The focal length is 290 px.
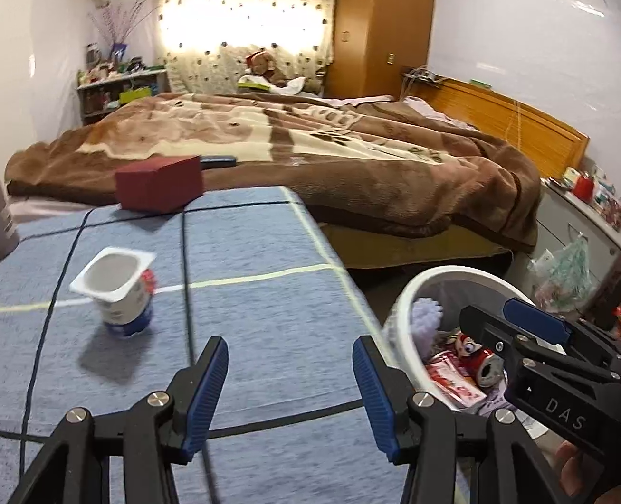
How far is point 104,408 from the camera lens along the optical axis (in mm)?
155

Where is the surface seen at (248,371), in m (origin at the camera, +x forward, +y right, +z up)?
(0.209, -0.047, -0.092)

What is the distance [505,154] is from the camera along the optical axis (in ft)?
2.992

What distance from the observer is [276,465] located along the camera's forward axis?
0.502 feet

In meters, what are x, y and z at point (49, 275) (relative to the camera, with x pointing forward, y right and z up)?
(0.247, -0.311, -0.023)

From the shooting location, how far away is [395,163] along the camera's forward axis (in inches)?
29.24

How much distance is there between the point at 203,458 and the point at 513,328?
7.96 inches

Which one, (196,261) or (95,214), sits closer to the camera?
(196,261)

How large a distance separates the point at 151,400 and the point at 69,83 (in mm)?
2432

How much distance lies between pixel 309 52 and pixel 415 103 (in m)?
1.181

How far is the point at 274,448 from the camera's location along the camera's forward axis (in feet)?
0.535

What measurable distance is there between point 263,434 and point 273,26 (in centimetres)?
278.5

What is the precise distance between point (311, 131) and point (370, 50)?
1303 millimetres

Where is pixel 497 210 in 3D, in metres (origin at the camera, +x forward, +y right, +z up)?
(0.794, 0.598, 0.138)

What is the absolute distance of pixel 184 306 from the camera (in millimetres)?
252

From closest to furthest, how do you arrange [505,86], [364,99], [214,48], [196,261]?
[196,261], [505,86], [364,99], [214,48]

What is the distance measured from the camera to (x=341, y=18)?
186.5 centimetres

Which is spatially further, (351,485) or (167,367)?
(167,367)

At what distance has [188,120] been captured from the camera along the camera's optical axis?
2.998 feet

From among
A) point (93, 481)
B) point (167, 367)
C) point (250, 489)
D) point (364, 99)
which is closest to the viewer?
point (93, 481)

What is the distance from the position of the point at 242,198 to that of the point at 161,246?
0.488 feet

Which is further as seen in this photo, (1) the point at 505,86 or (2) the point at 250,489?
(1) the point at 505,86

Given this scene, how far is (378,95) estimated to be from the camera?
73.28 inches
